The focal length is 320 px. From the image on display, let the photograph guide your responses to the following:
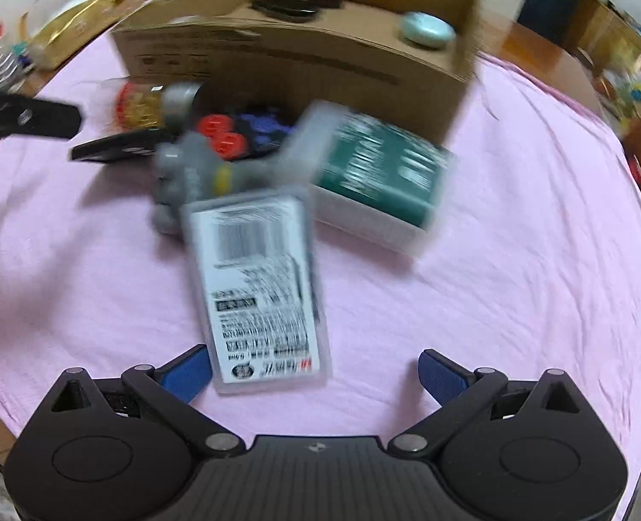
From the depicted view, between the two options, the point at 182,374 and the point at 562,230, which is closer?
the point at 182,374

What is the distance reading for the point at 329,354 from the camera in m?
0.145

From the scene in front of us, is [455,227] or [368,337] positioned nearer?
[368,337]

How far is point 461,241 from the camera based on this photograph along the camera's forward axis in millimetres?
175

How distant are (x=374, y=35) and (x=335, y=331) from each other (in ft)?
0.877

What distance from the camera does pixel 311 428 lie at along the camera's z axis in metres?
0.134

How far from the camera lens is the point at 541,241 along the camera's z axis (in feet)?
0.585

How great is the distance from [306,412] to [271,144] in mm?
138

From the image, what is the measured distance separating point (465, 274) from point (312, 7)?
0.283m

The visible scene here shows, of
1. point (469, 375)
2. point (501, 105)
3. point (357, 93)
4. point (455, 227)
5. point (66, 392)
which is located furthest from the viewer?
point (501, 105)

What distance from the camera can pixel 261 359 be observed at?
137 millimetres

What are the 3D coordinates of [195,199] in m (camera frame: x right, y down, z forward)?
(-0.056, -0.027, 0.133)

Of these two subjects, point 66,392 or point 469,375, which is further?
point 469,375

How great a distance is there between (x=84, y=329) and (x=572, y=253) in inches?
12.67

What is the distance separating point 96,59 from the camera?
25.6 cm

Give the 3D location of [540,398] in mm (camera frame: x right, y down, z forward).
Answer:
(63, 38, 69)

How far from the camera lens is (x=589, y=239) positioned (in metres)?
0.180

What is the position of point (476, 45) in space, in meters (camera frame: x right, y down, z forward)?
(0.095, -0.133, 0.145)

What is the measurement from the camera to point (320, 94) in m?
0.162

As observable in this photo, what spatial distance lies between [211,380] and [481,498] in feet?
0.426

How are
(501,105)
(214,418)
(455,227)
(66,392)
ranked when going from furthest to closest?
(501,105) → (455,227) → (214,418) → (66,392)

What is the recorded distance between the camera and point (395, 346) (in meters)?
0.151

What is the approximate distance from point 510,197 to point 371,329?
13.8cm
